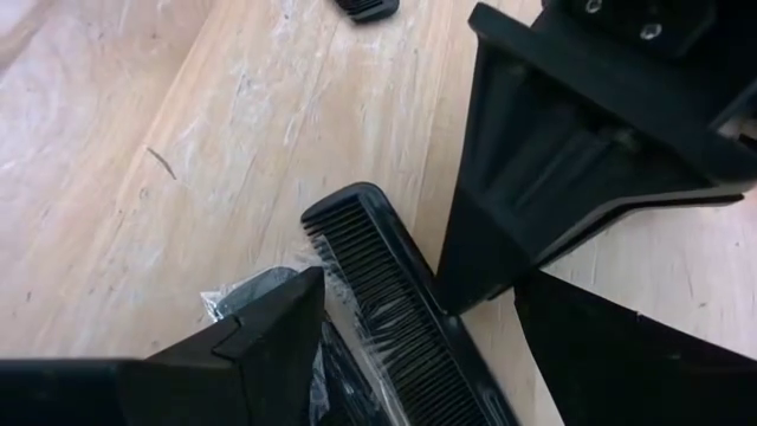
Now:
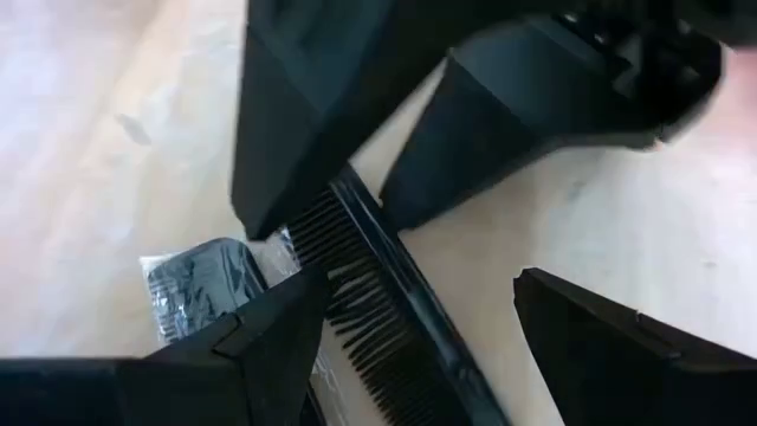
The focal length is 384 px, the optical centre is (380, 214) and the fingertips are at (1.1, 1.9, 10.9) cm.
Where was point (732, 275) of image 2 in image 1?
[718, 314]
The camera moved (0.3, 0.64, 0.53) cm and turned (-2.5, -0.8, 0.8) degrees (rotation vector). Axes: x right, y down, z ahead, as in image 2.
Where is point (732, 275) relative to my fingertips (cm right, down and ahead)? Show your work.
Match in image 1: (718, 314)
Lens distortion: small
With the camera's turn undone = (718, 314) rotated by (2.5, 0.8, -0.8) degrees = (725, 293)
Parallax in y = 293 - 275 = 18 px
Pixels from centre = 293 - 214 = 79 px
Depth = (focal length * move down - pixels from centre * move ahead) / parallax = (384 * 0.64 - 79 * 0.53) / 18 = (245.76 - 41.87) / 18 = 203.89 / 18 = 11.3 cm
Right of the camera = (x - centre x) * depth / focal length = (732 - 380) * 11.3 / 384 = 10.4 cm
Down from the camera = (y - centre y) * depth / focal length = (275 - 214) * 11.3 / 384 = 1.8 cm
From the fingertips = (right, down, depth) - fingertips = (10.4, 1.8, 11.3) - (1.1, 1.9, 10.9) = (9.3, -0.1, 0.4) cm
Would closing now pinch that exact spot? no
